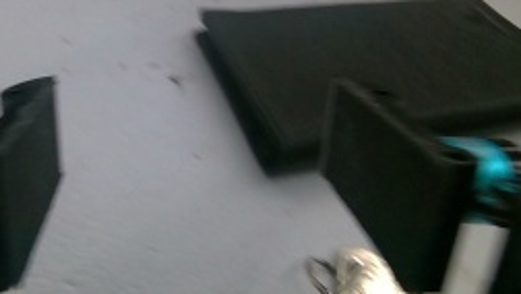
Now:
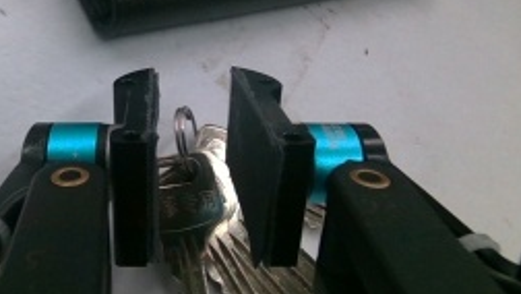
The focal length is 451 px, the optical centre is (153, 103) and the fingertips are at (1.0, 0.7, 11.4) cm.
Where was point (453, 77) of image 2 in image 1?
out of view
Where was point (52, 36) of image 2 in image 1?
[232, 174]
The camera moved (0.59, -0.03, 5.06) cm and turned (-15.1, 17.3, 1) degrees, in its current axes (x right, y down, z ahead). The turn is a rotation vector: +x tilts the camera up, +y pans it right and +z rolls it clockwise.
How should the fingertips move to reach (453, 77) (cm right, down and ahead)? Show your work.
Match in image 1: out of view, so can't triangulate
Estimated depth: about 20.5 cm
Right of the camera: about 13.8 cm
Down from the camera: about -1.2 cm
Offset = (right, down, depth) - fingertips = (13.8, -1.2, 20.5) - (1.0, 0.7, 11.4) = (12.8, -1.9, 9.1) cm
Is that point where the fingertips would close? no
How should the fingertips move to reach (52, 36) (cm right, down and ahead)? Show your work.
Match in image 1: (232, 174)
Lens distortion: small
Without the rotation = (232, 174) rotated by (15.1, -17.3, -1) degrees = (94, 53)
Disparity in x = 94 - 52 = 42 px
Pixels from centre = 94 - 153 = -59 px
Depth = (focal length * move right - pixels from centre * move ahead) / disparity = (451 * 0.59 - (-59) * 5.06) / 42 = (266.09 - (-298.54)) / 42 = 564.63 / 42 = 13.4 cm
Right of the camera = (x - centre x) * depth / focal length = (52 - 153) * 13.4 / 451 = -3.0 cm
Down from the camera = (y - centre y) * depth / focal length = (36 - 103) * 13.4 / 451 = -2.0 cm
Offset = (right, down, depth) - fingertips = (-3.0, -2.0, 13.4) - (1.0, 0.7, 11.4) = (-4.0, -2.7, 2.0) cm
Is that point where the fingertips would close? no
